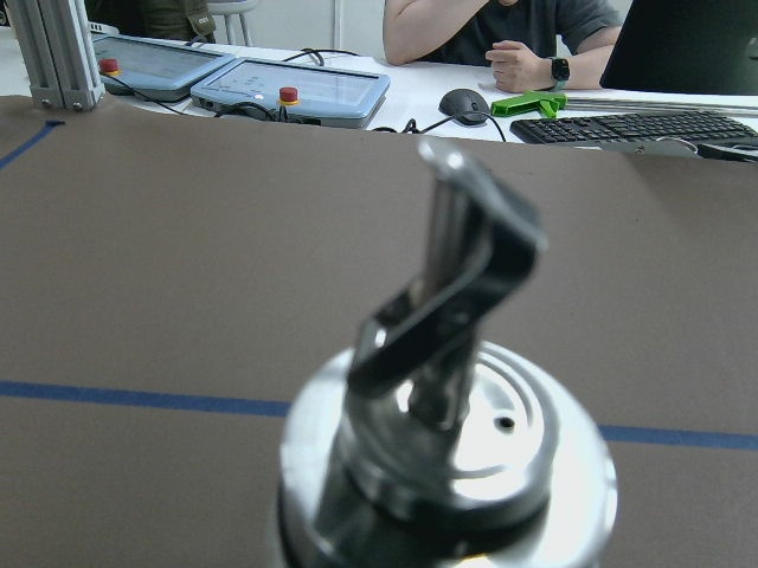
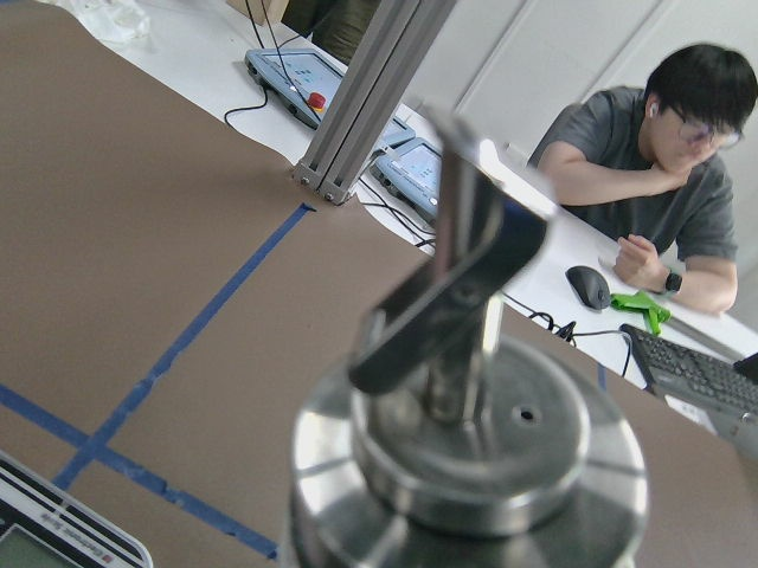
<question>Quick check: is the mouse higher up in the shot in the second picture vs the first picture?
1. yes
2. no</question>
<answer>2. no</answer>
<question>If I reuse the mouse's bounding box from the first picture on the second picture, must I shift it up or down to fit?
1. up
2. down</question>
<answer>2. down</answer>
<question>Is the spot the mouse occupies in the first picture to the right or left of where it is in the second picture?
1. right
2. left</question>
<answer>2. left</answer>
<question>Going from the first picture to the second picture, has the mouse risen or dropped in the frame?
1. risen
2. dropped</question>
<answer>2. dropped</answer>
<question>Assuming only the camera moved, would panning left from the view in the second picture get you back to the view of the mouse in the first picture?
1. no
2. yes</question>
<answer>1. no</answer>
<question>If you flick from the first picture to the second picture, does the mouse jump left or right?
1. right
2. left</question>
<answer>1. right</answer>
